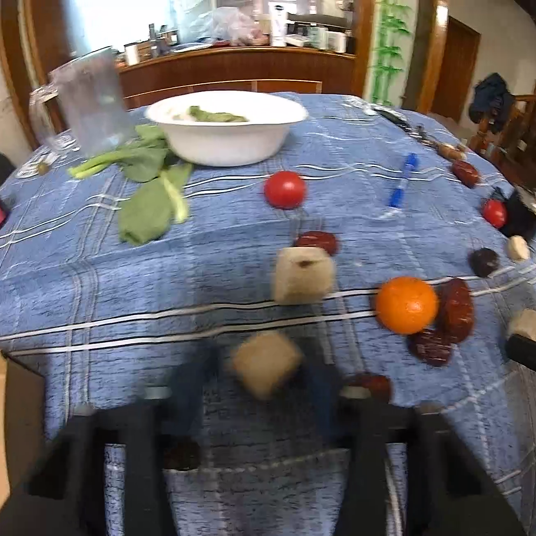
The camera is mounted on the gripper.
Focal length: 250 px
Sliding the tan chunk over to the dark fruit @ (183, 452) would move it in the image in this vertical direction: down.
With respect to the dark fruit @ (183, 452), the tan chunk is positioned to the right in the frame.
